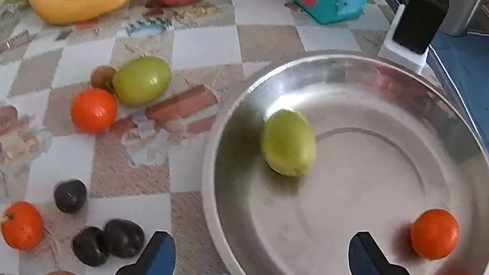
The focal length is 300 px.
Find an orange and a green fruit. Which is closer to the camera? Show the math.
Orange: at (434, 232), depth ≈ 17.4 cm
Green fruit: at (286, 136), depth ≈ 19.7 cm
Depths: 17.4 < 19.7
Closer to the camera: orange
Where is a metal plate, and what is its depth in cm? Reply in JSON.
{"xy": [398, 154], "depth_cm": 23.7}
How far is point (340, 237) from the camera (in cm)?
20.0
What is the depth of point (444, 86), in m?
0.286
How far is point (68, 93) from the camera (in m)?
0.245
